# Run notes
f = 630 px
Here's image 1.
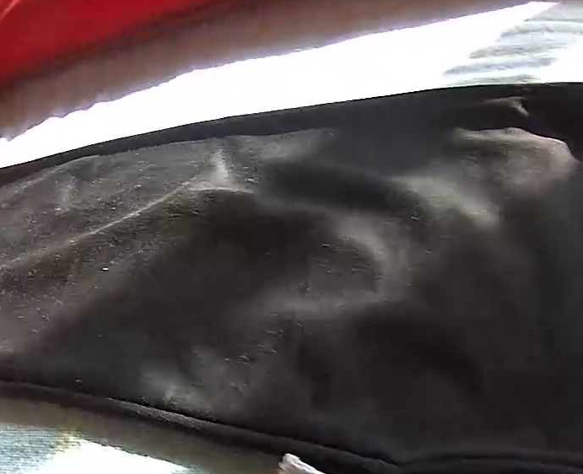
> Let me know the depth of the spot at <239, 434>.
23.9 cm.
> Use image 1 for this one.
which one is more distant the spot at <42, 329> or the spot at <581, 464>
The spot at <42, 329>.
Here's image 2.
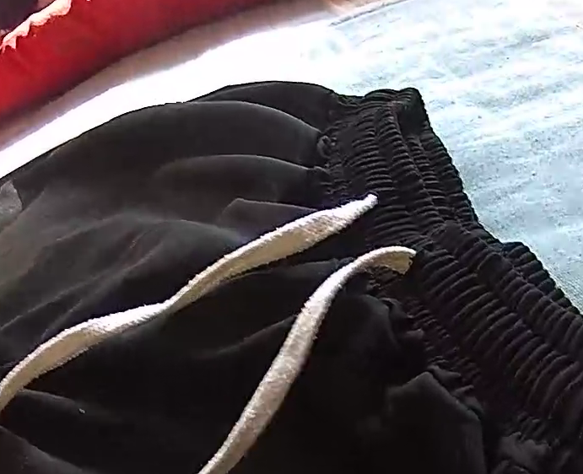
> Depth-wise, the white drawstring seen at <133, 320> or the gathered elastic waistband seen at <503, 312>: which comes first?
The gathered elastic waistband.
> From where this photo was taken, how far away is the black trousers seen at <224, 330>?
20.4 cm.
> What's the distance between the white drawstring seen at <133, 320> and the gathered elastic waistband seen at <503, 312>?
12.3 cm.
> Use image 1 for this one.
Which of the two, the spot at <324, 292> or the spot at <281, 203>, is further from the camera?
The spot at <281, 203>.
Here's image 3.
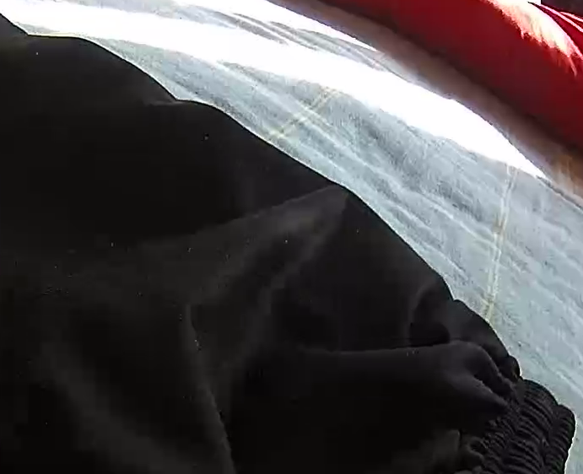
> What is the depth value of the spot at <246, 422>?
15.4 cm.
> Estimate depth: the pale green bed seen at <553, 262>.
40.5 cm.
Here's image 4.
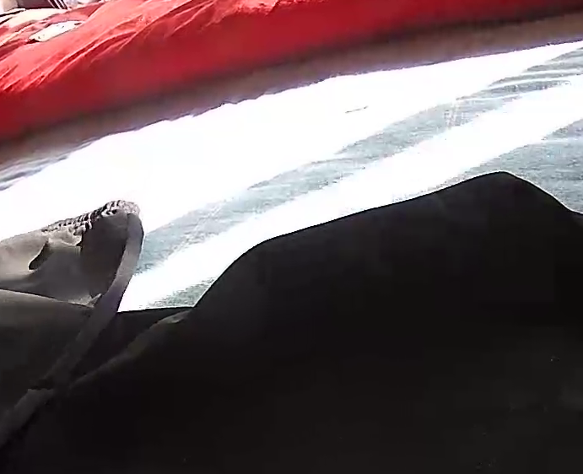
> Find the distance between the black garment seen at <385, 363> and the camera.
24.7 cm.
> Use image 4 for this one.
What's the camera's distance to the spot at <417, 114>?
50.2 cm.
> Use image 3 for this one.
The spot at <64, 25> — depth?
37.1 cm.
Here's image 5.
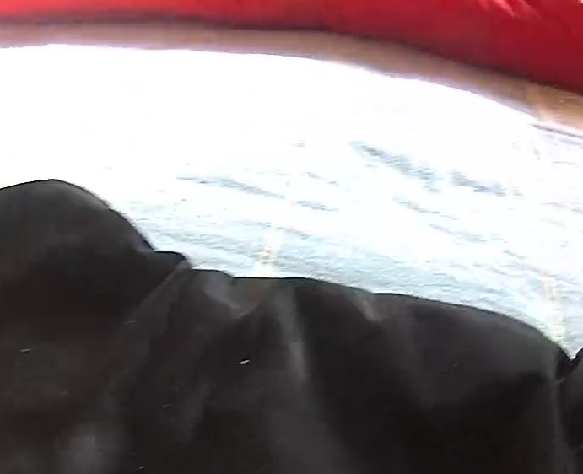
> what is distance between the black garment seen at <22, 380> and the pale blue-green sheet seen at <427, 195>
27.8 cm.
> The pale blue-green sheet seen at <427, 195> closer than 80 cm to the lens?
Yes.
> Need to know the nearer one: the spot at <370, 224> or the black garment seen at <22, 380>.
The black garment seen at <22, 380>.
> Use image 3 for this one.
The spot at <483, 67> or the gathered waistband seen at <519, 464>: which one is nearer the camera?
The gathered waistband seen at <519, 464>.
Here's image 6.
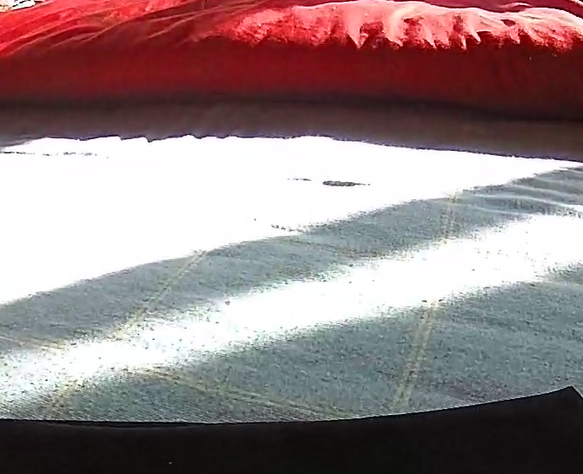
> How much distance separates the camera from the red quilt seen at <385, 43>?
66.8 cm.
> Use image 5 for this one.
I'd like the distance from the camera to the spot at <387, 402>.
20.7 cm.
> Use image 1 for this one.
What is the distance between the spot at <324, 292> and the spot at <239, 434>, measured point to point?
8.1 cm.
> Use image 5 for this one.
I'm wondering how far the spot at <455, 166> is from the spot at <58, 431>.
34.3 cm.
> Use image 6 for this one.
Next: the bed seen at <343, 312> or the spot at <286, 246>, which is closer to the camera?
The bed seen at <343, 312>.
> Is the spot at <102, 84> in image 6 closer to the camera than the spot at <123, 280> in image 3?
No.
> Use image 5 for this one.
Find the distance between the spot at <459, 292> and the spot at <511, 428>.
13.1 cm.
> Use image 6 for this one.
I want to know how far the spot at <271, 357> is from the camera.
32.4 cm.
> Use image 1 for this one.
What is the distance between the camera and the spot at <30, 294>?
34.9 cm.
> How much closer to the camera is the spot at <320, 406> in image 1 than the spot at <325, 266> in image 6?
16.6 cm.
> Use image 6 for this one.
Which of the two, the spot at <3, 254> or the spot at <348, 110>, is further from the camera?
The spot at <348, 110>.
